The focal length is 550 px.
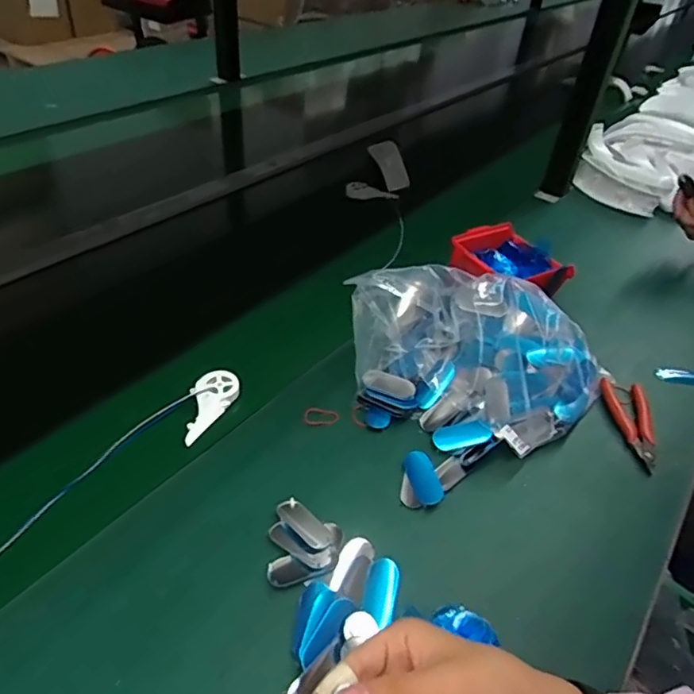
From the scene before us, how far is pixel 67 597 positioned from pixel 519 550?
376 mm

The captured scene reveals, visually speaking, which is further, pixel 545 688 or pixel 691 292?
pixel 691 292

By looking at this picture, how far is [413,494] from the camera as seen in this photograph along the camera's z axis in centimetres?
50.5

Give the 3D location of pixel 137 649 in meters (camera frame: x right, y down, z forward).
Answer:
(-0.148, 0.214, 0.389)

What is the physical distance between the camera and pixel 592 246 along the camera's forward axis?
3.285 feet

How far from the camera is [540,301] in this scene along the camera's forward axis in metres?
0.58

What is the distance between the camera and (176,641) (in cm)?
39.9

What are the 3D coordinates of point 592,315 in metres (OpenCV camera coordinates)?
(0.330, -0.042, 0.738)

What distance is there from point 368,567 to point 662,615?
373 millimetres

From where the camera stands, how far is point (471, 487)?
1.754 ft

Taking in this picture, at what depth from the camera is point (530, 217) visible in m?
1.06

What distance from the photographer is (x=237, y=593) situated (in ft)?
1.40

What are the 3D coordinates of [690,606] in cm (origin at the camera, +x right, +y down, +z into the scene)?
(38.5, 29.0, 61.7)

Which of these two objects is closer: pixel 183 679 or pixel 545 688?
pixel 545 688

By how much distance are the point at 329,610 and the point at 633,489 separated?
12.58 inches

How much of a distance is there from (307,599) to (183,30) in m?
2.57

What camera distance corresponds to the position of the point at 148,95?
2.31m

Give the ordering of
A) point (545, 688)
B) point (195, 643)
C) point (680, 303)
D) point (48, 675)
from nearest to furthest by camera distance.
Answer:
point (545, 688)
point (48, 675)
point (195, 643)
point (680, 303)

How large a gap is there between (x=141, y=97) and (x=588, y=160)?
6.476 ft

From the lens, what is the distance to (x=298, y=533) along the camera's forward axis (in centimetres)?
46.7

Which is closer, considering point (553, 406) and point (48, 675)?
point (48, 675)

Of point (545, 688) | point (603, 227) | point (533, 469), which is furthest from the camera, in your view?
point (603, 227)

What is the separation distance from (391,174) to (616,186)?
1.349ft
